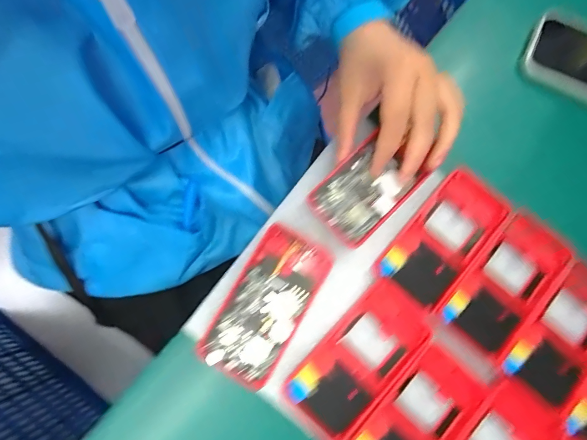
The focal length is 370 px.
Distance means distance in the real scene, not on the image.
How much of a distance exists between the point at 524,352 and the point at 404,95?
0.757 feet

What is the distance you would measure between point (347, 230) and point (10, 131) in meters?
0.243

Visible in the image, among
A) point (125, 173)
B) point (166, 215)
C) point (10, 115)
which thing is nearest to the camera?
point (10, 115)

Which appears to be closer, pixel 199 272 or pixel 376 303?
pixel 376 303

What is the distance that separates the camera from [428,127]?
0.964 ft

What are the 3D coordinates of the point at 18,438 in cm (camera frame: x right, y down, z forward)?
(-54.9, 43.8, 70.8)

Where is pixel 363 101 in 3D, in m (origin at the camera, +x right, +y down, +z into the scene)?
(0.058, -0.099, 0.309)

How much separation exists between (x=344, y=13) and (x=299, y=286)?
9.53 inches

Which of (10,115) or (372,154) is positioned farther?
(372,154)

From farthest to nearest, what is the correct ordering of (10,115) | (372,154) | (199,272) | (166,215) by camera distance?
(199,272) > (166,215) > (372,154) > (10,115)

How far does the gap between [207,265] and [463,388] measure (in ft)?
0.936

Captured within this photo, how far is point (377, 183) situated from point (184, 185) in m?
0.196

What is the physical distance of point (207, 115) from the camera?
0.976ft

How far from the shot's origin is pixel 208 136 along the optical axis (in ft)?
1.288

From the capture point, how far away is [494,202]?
1.064 ft

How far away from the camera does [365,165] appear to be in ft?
1.052

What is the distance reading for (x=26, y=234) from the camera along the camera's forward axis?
1.344 feet

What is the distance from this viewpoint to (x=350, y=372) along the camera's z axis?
29.6 cm

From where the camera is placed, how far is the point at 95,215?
14.73 inches

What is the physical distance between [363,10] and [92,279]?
398mm

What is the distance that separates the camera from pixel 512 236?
0.329 metres

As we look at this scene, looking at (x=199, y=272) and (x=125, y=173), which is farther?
(x=199, y=272)

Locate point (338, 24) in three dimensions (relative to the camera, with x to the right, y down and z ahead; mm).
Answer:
(40, -177, 335)
